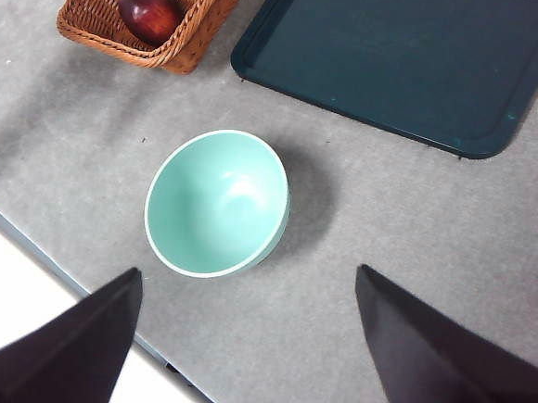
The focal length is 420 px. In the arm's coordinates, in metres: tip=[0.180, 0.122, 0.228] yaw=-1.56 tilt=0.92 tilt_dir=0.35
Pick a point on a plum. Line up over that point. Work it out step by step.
Plum: at (150, 11)
Spot straight below the gripper: (364, 349)
Error right in the image ≈ -0.168 m
Error up in the image ≈ 0.321 m
Image right, in the arm's axes = (cos(yaw), sin(yaw)) = (cos(-1.56), sin(-1.56)) = (0.011, -1.000)
Image up, in the arm's axes = (-sin(yaw), cos(yaw)) = (1.000, 0.011)
Move = error right × image right + error up × image up = -0.168 × (0.011, -1.000) + 0.321 × (1.000, 0.011) = (0.319, 0.172) m
New position = tip + move = (0.180, 0.122) + (0.319, 0.172) = (0.499, 0.294) m
Distance to move = √(0.319² + 0.172²) = 0.362 m
Lined up before the move (within 0.02 m)? 0.362 ≥ 0.02, so no
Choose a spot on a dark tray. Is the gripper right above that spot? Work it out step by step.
Dark tray: at (390, 51)
Spot straight below the gripper: (364, 349)
Error right in the image ≈ 0.053 m
Error up in the image ≈ 0.244 m
Image right, in the arm's axes = (cos(yaw), sin(yaw)) = (cos(-1.56), sin(-1.56)) = (0.011, -1.000)
Image up, in the arm's axes = (-sin(yaw), cos(yaw)) = (1.000, 0.011)
Move = error right × image right + error up × image up = 0.053 × (0.011, -1.000) + 0.244 × (1.000, 0.011) = (0.245, -0.050) m
New position = tip + move = (0.180, 0.122) + (0.245, -0.050) = (0.425, 0.072) m
Distance to move = √(0.245² + (-0.050)²) = 0.250 m
Lined up (within 0.02 m)? 0.250 ≥ 0.02, so no
